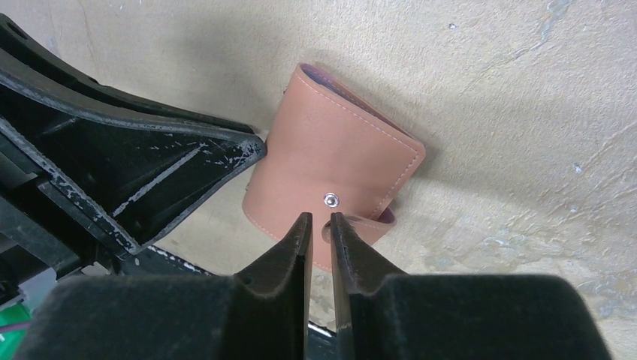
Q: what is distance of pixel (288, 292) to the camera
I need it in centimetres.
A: 6.5 centimetres
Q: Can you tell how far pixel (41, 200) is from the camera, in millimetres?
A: 124 millimetres
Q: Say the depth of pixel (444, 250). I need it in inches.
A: 7.1 inches
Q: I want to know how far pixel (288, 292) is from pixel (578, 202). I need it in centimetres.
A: 14.0 centimetres
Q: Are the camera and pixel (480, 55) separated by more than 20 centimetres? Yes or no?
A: No
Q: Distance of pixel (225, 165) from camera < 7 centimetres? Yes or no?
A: No
